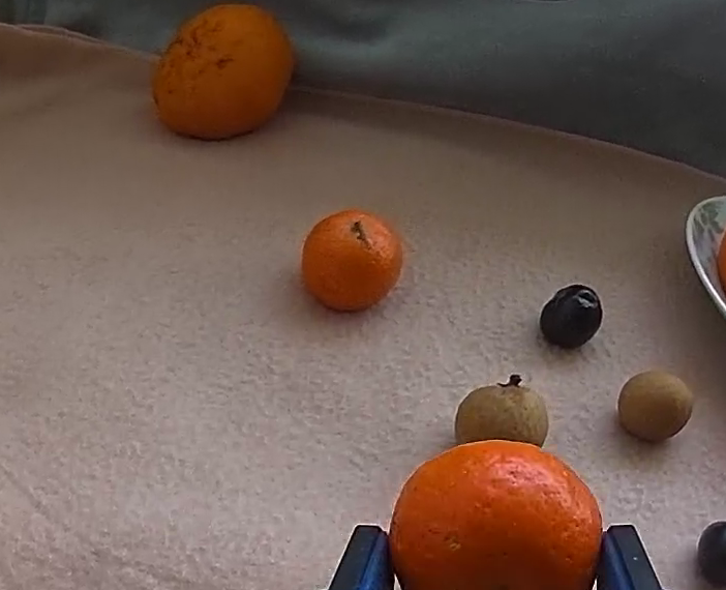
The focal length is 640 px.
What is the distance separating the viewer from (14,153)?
28.1cm

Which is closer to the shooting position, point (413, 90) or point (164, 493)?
point (164, 493)

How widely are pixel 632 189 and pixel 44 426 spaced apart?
312 millimetres

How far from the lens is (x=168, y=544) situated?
6.01 inches

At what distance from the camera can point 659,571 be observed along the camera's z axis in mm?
162

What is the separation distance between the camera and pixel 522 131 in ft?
1.148

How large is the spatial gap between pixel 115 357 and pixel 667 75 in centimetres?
30.3

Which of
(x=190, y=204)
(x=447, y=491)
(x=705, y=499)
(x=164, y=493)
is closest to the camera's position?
(x=447, y=491)

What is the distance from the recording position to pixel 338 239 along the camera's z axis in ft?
0.728

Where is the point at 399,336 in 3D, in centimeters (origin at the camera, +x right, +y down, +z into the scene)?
(1.3, 1.5, 22.7)

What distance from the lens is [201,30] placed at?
0.956 feet

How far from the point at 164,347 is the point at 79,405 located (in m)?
0.036

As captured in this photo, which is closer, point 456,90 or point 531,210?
point 531,210

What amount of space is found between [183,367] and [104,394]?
28 millimetres

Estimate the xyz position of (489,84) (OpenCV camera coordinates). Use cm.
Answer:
(6.4, -11.5, 32.7)

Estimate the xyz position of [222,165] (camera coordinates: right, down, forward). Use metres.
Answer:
(-0.068, -0.062, 0.295)

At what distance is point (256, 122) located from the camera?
314 millimetres

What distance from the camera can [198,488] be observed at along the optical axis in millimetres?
168

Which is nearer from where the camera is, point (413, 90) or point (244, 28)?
point (244, 28)

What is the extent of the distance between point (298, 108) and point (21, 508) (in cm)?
25.7

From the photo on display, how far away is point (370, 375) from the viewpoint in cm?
21.1

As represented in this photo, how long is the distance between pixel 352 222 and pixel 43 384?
0.119m

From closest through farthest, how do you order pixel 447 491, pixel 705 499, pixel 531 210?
pixel 447 491 < pixel 705 499 < pixel 531 210
